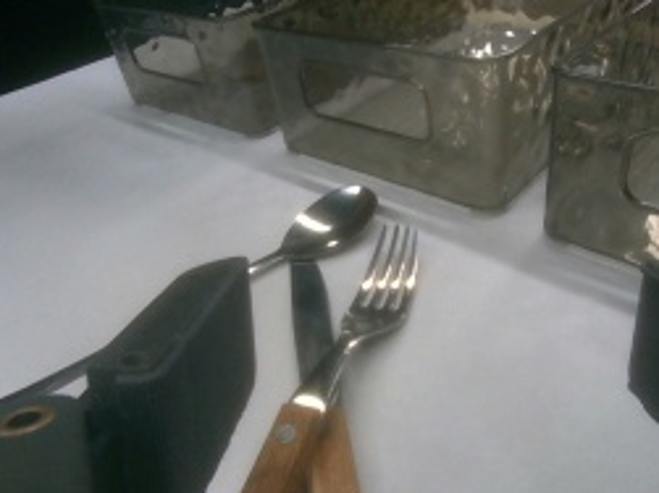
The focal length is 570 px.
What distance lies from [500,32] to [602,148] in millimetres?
307

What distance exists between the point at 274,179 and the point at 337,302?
11.7cm

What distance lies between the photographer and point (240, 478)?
182 mm

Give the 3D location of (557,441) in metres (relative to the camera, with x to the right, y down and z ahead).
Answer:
(0.071, 0.061, 0.170)

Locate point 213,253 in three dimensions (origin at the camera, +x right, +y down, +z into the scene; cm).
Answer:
(-5.5, 0.3, 28.3)

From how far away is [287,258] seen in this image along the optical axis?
0.27 m

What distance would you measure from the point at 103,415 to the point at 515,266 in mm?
201

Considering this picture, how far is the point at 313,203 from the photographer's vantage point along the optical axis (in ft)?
1.00

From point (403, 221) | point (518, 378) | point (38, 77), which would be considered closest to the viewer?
point (518, 378)

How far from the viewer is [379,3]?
0.40 m

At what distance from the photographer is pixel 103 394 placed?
66 millimetres

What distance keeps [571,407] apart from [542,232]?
0.10m

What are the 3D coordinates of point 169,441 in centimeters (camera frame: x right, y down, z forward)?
(-1.8, 2.2, 6.7)

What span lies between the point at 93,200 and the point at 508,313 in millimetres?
247

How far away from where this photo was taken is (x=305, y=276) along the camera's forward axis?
0.25 m

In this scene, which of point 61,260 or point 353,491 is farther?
point 61,260

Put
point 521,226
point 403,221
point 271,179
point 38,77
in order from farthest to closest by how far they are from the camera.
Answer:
point 38,77 > point 271,179 > point 403,221 > point 521,226

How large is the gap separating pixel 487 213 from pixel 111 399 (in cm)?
23.1

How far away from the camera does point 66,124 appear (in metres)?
0.45

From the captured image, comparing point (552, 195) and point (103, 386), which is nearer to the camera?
point (103, 386)

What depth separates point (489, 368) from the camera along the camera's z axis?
0.647 feet

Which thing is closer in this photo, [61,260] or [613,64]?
[613,64]

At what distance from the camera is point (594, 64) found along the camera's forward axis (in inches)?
9.11
